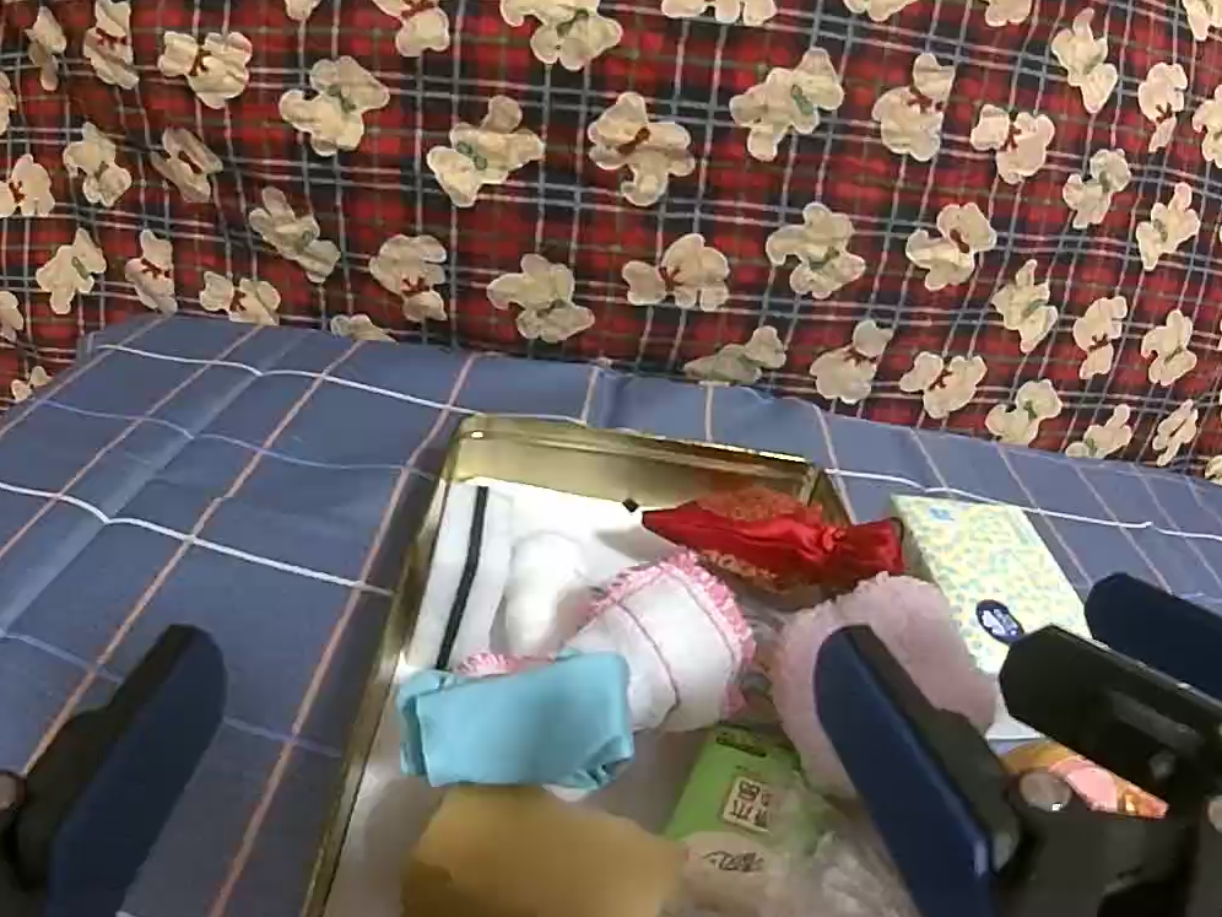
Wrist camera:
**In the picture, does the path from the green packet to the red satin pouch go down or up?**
up

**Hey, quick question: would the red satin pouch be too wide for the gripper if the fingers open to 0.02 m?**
yes

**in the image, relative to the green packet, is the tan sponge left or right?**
left

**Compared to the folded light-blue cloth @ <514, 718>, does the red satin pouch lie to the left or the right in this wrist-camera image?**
right

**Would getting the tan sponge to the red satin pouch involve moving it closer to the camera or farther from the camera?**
farther

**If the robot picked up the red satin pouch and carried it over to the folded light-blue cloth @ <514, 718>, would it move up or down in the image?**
down

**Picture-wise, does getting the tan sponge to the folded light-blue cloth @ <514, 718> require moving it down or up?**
up

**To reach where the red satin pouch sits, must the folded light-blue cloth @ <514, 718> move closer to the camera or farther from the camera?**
farther

